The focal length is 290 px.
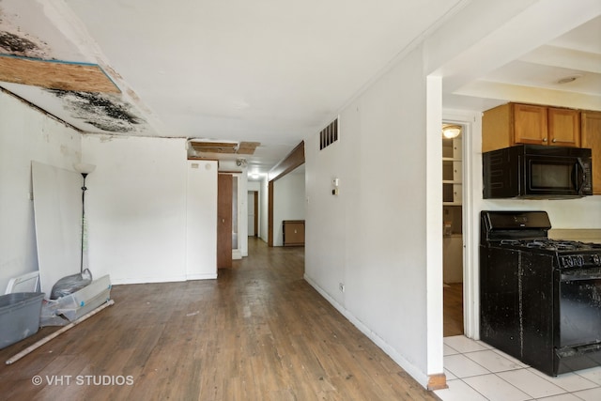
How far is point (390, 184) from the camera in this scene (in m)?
2.45

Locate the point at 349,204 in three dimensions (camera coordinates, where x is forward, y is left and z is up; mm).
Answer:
(3270, -560, -43)

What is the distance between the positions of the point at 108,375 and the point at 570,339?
346 cm

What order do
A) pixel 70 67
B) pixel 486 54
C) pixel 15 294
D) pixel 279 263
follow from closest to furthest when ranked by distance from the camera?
pixel 486 54 < pixel 70 67 < pixel 15 294 < pixel 279 263

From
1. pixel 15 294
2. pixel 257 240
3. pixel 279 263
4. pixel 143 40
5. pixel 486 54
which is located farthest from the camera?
pixel 257 240

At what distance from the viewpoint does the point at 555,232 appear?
9.79ft

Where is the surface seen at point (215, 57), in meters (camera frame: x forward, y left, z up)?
(2.33, 0.69, 1.16)

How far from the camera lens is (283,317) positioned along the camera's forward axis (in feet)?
11.0

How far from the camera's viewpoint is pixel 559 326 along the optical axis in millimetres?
2098

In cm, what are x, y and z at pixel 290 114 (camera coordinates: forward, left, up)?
(371, 13, 111)

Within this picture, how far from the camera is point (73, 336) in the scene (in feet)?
9.33

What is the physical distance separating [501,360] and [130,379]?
2.96m

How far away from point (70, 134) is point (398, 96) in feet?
15.3

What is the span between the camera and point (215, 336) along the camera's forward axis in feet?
9.32

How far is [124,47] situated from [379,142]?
7.18 feet

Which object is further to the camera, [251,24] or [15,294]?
[15,294]

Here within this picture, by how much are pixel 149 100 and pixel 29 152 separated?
159 cm

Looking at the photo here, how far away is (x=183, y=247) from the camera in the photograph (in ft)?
16.5

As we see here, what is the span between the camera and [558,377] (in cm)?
213

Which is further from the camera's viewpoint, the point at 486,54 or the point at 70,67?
the point at 70,67

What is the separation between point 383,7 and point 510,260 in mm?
2256

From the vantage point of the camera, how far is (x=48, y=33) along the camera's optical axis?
198cm

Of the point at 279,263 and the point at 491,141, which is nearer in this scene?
the point at 491,141
